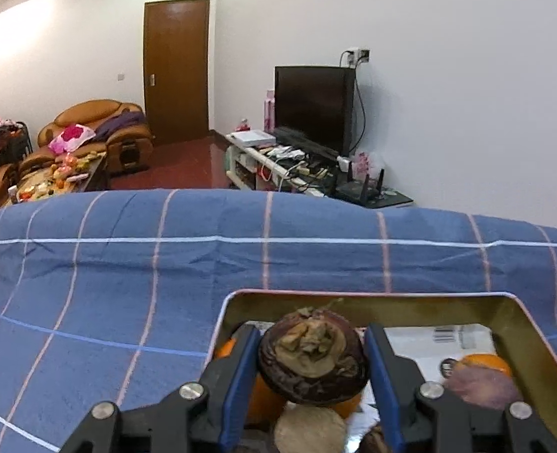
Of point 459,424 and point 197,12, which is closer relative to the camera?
point 459,424

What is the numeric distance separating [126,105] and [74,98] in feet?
2.751

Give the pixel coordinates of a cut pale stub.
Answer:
(309, 437)

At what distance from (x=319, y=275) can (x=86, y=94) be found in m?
4.294

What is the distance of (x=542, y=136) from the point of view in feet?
2.214

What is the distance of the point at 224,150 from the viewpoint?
369.9 centimetres

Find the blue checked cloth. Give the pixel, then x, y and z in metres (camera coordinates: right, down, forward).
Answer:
(120,294), at (-0.132, 0.052, 0.225)

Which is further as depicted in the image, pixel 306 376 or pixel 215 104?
pixel 215 104

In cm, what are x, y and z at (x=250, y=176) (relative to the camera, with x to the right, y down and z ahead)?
(-20.0, -34.9, 212.9)

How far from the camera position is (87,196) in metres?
0.277

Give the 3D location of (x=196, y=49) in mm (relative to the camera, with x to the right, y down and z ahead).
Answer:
(-1183, -2451, 3634)

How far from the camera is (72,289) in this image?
0.751 feet

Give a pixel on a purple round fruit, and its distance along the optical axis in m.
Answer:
(481, 387), 0.099 m

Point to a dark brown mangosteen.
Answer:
(314, 367)

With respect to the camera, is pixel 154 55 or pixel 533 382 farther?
pixel 154 55

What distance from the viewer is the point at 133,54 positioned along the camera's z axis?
10.741 feet

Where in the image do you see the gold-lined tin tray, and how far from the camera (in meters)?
(546,354), 0.122 meters

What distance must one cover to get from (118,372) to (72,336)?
0.063 metres

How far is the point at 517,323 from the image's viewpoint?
0.527 feet

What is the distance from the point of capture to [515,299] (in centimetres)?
16.3

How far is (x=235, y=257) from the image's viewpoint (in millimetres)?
229

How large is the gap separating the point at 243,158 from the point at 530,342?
83.88 inches
